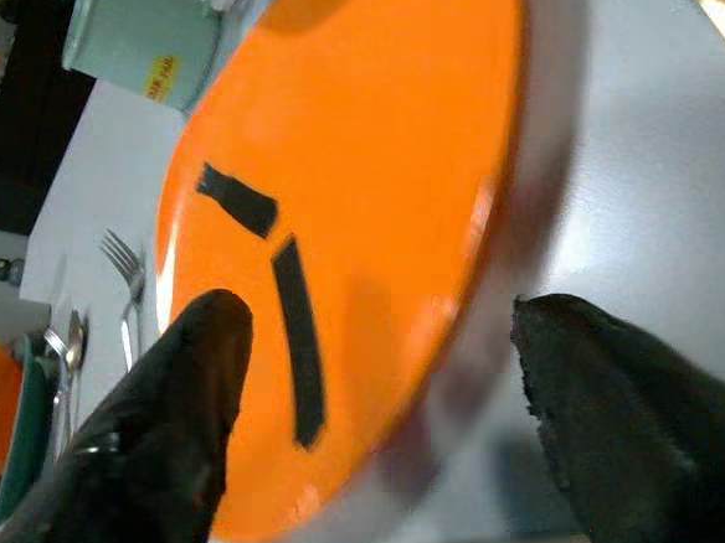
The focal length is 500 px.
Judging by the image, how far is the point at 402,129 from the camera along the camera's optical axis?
155 millimetres

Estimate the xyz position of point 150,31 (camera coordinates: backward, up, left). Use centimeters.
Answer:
(-31.0, 15.1, 13.3)

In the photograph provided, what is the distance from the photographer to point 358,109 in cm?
17.9

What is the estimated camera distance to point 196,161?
11.34 inches

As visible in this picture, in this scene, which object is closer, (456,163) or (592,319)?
(592,319)

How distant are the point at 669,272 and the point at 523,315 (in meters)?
0.029

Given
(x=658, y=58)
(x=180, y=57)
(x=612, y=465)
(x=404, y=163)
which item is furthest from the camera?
(x=180, y=57)

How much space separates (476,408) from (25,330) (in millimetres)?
663

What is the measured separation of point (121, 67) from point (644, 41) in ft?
1.006

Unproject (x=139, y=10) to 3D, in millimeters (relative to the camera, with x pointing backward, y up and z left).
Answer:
(-307, 162, 138)

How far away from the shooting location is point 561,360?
83 mm

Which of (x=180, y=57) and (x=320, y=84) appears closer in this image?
(x=320, y=84)

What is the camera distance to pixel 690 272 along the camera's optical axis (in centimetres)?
9.3

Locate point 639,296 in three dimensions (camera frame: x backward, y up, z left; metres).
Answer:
(-0.099, -0.005, -0.054)

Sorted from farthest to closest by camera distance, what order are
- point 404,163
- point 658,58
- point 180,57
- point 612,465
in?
point 180,57
point 404,163
point 658,58
point 612,465

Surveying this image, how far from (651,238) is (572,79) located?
44 mm

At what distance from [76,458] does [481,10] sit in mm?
132

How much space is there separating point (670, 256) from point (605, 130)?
0.032m

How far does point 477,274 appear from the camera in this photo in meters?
0.121

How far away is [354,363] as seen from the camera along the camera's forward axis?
0.145m

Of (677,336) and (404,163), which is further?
(404,163)

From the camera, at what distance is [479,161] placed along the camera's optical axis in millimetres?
122

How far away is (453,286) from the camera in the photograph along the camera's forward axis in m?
0.118
